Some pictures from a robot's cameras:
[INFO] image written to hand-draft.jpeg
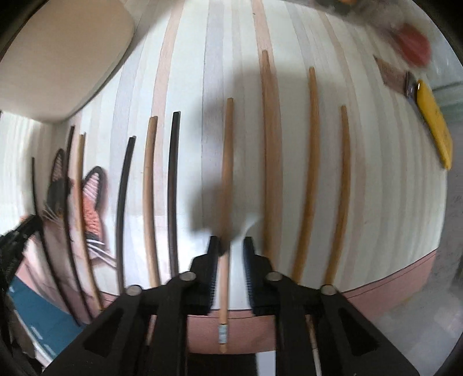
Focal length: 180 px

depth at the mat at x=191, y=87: 102 millimetres
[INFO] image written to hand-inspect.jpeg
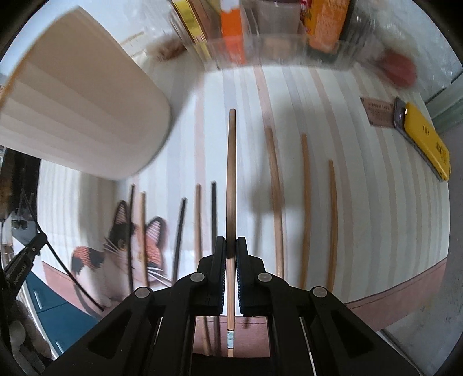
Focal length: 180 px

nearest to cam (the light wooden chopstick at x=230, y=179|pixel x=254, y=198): The light wooden chopstick at x=230, y=179
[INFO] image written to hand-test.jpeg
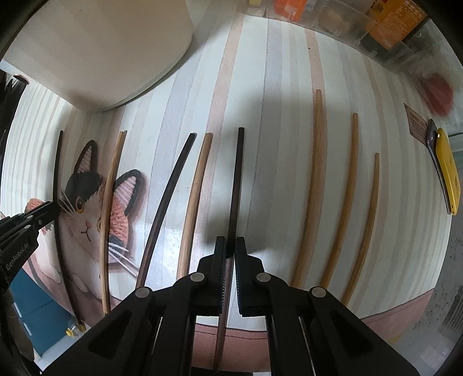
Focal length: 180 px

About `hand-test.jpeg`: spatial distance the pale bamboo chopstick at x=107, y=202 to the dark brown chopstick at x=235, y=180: 119 millimetres
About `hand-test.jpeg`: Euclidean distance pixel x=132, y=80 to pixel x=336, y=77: 199 millimetres
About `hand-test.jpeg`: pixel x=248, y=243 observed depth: 134 millimetres
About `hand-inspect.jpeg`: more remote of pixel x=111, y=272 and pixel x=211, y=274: Pixel x=111, y=272
